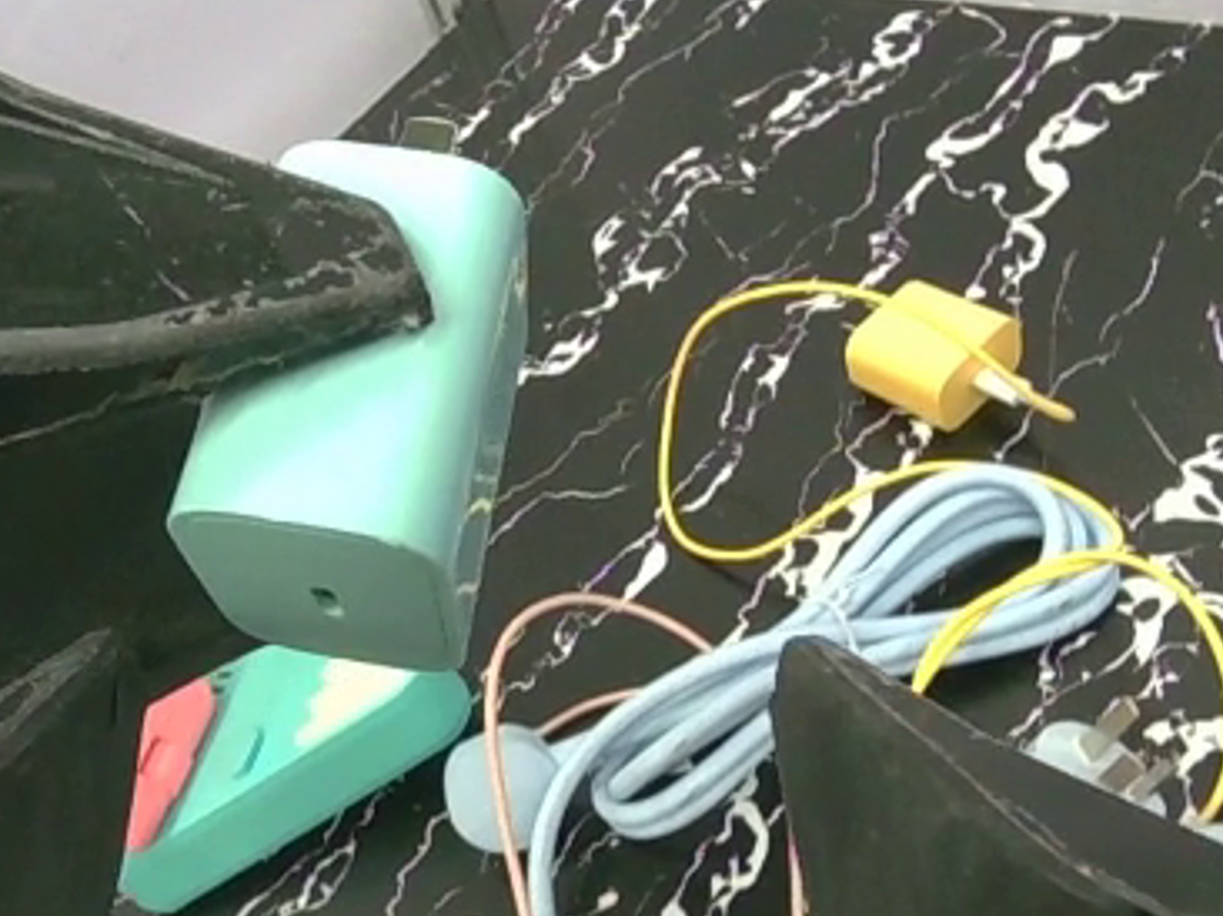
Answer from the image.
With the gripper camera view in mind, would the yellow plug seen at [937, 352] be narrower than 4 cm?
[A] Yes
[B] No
B
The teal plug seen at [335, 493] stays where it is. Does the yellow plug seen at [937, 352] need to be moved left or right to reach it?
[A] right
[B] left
B
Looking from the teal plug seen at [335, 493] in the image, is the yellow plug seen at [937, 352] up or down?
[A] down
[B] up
B
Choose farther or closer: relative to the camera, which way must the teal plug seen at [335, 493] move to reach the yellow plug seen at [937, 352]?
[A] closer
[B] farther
B
